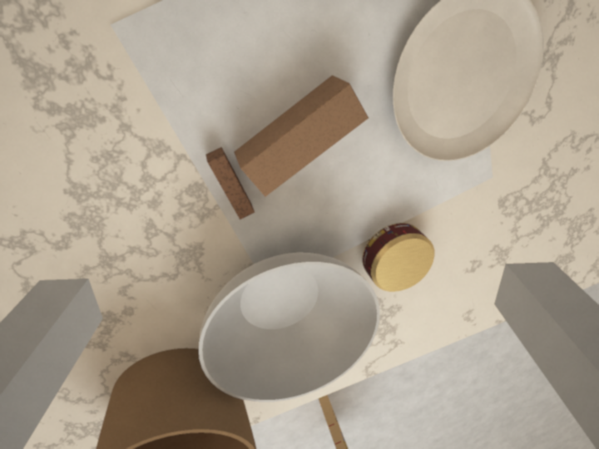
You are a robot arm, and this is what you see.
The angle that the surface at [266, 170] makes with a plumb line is 90 deg.
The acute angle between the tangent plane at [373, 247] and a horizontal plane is 90 deg.
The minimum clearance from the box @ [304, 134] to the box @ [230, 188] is 8 millimeters.
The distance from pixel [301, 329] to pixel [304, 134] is 273 millimeters.
